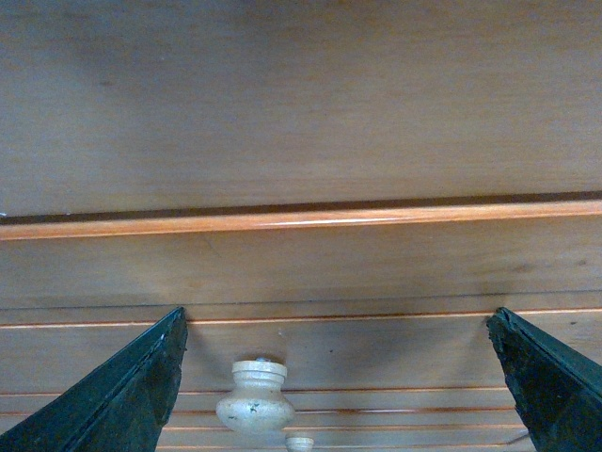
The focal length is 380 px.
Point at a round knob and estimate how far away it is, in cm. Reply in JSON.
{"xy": [255, 400], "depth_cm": 11.2}
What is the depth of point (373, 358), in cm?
11.9
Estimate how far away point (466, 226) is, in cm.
7.1
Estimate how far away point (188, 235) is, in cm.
7.3
